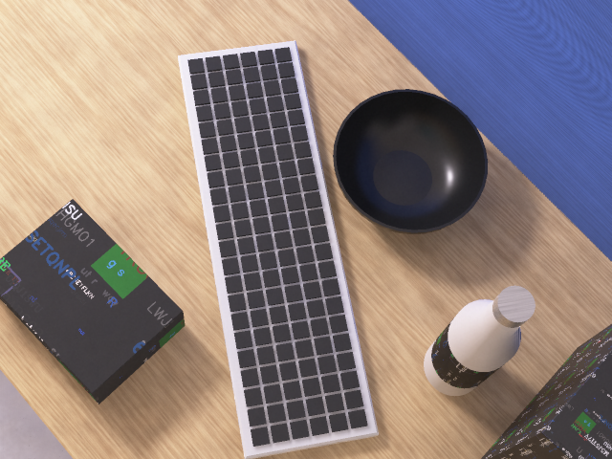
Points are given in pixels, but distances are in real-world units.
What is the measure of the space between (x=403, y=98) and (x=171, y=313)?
33.3 centimetres

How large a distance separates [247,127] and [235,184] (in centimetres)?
6.5

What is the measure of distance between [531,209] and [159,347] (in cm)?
41.5

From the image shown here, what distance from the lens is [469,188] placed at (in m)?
1.046

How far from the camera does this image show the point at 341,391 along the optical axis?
980 mm

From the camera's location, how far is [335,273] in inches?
40.05

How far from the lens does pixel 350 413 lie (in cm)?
97.1

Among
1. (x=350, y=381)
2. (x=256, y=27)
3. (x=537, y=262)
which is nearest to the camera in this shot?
(x=350, y=381)

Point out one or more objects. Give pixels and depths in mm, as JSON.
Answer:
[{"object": "bowl", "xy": [409, 162], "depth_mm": 1079}, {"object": "keyboard", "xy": [274, 252], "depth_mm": 1019}]

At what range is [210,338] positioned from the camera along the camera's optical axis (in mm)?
1002

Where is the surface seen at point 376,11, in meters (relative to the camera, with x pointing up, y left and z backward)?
(0.305, -0.099, -1.421)

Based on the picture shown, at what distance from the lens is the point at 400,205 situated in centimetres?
106.2

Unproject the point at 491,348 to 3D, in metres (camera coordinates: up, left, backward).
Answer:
(-0.100, -0.156, -0.851)

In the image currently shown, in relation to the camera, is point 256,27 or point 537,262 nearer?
point 537,262

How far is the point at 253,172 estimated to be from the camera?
3.436 ft

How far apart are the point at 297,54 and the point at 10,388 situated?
0.943 metres

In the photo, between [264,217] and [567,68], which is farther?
[567,68]

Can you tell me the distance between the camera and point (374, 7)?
55.78 inches
